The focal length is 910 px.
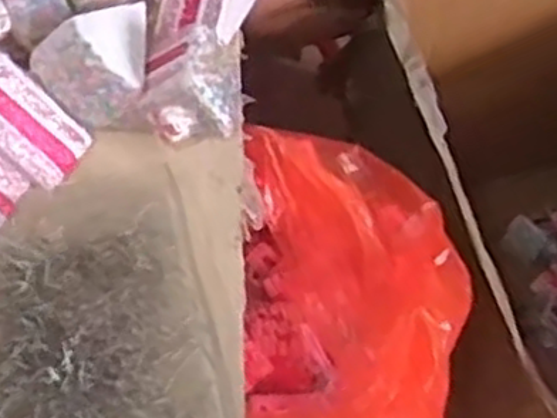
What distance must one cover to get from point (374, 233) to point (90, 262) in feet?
0.930

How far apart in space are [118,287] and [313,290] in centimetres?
22.0

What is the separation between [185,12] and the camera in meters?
0.654

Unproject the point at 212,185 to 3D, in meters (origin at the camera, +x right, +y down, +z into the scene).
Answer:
(-0.045, -0.016, 0.608)

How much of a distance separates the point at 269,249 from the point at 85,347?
26.5 centimetres

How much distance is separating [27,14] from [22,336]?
0.750ft

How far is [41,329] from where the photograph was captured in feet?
1.781

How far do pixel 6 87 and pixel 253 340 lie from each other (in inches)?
11.33

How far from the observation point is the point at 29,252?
57.4 centimetres

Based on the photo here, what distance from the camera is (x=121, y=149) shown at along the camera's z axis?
0.630m

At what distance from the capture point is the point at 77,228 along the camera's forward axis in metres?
0.591

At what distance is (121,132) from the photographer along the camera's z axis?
0.635m

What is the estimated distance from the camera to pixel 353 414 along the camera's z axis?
0.594 meters

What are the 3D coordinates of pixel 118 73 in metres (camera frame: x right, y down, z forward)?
(-0.107, -0.090, 0.593)

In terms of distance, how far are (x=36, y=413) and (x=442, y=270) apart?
0.343 m

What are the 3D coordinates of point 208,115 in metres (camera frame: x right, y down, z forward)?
(-0.048, -0.063, 0.609)

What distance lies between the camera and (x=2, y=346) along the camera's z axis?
0.541 m

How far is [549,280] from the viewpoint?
5.170 ft
